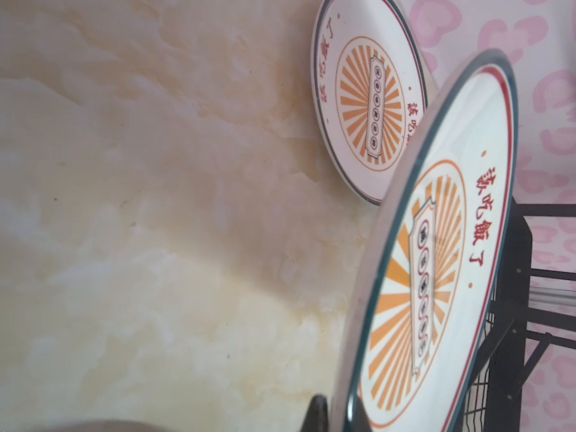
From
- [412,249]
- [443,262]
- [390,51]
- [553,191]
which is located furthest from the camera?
[553,191]

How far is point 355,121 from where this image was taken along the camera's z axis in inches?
11.22

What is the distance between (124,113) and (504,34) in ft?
1.33

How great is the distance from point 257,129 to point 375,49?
0.538 feet

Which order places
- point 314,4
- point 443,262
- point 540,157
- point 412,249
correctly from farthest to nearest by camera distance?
point 540,157 → point 314,4 → point 443,262 → point 412,249

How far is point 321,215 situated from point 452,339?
12.6 cm

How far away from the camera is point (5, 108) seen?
143 mm

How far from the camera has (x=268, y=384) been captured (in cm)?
21.8

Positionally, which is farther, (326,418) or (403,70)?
(403,70)

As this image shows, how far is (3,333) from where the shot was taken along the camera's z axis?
0.14 meters

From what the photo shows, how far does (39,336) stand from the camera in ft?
0.48

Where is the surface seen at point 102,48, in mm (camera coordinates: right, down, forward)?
(-83, -71, 164)

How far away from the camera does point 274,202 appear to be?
0.23 meters

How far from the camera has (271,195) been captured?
224 millimetres

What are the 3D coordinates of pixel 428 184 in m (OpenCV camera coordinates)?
(0.059, -0.012, 0.126)

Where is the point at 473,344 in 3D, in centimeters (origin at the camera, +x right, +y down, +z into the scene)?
(13.0, 8.4, 20.3)

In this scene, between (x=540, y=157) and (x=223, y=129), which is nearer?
(x=223, y=129)

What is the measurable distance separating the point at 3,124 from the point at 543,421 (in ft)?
3.40

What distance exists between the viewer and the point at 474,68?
0.357ft

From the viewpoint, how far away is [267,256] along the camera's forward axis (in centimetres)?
22.1

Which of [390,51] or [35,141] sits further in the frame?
[390,51]

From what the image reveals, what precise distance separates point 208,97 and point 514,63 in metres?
0.39

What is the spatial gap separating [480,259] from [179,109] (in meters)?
0.20
